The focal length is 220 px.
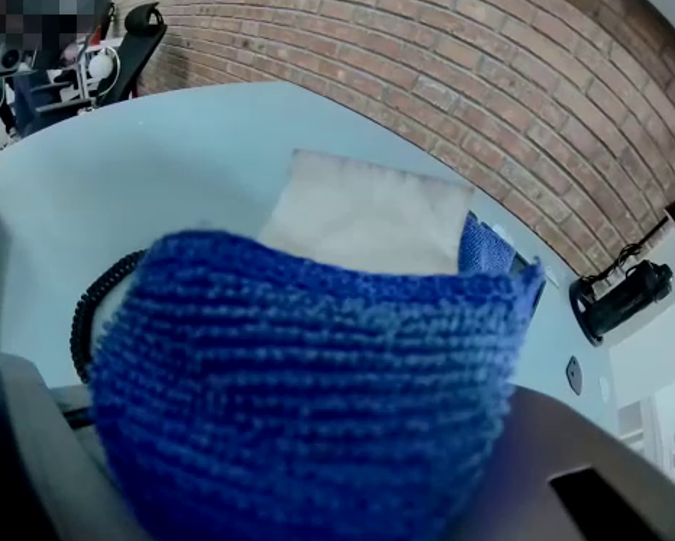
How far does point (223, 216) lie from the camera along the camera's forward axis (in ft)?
0.666

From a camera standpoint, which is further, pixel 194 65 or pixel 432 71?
pixel 194 65

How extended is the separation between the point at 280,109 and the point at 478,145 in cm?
49.7

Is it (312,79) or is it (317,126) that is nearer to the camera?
(317,126)

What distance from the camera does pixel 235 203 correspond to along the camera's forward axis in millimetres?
217

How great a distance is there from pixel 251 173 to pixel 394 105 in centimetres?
47.3

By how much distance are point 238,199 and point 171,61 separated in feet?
4.925

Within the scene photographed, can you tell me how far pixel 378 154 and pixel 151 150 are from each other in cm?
40.9

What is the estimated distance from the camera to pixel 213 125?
0.289 m

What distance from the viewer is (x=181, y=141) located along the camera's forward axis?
243 mm

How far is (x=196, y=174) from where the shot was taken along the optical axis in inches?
8.66

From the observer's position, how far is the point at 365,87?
48.1 cm

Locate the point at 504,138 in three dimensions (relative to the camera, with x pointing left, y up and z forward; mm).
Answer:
(-415, 304, 397)

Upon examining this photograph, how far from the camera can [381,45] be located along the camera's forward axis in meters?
0.383

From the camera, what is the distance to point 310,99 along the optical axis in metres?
0.499

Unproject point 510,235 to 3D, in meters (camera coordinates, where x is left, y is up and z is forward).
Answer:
(-0.388, 0.065, 0.414)

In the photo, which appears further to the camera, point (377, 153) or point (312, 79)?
point (312, 79)
